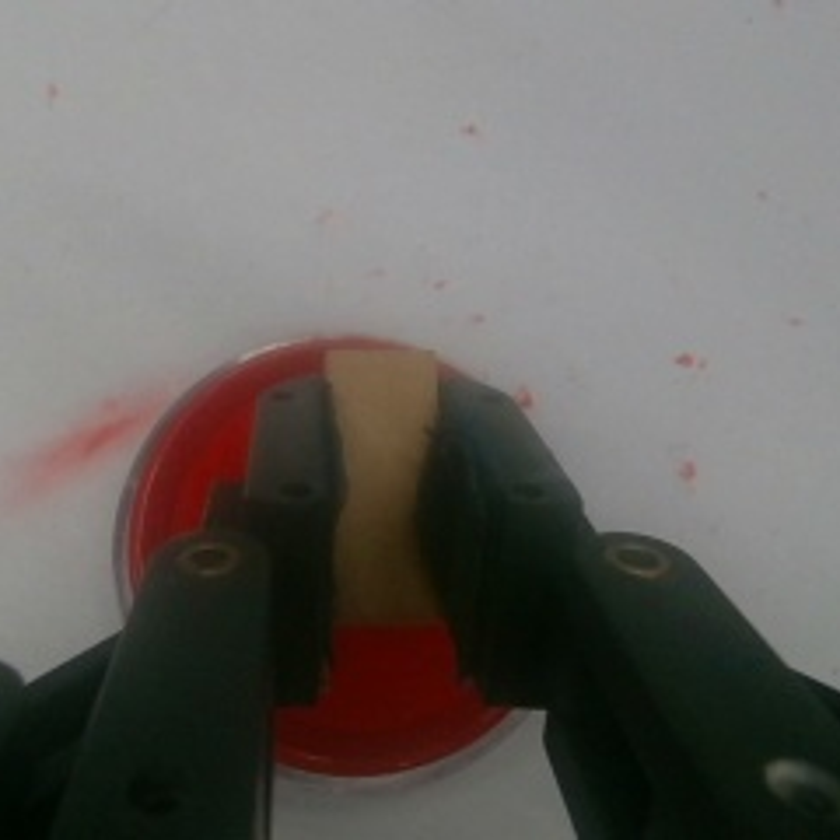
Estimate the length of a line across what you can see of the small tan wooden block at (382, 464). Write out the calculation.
Physical size ≈ 3.8 cm
Edge pixels: (381, 351), (385, 620)
Size in the image = √((385 − 381)² + (620 − 351)²) = 269 px
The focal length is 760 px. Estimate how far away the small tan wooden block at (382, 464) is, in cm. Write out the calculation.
Depth = focal length × physical size ÷ size in the image = 760 × 3.8 ÷ 269 = 10.7 cm
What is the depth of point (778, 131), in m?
0.197
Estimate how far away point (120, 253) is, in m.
0.167
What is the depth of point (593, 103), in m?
0.195
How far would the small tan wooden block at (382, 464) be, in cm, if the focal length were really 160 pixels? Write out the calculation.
Depth = focal length × physical size ÷ size in the image = 160 × 3.8 ÷ 269 = 2.3 cm
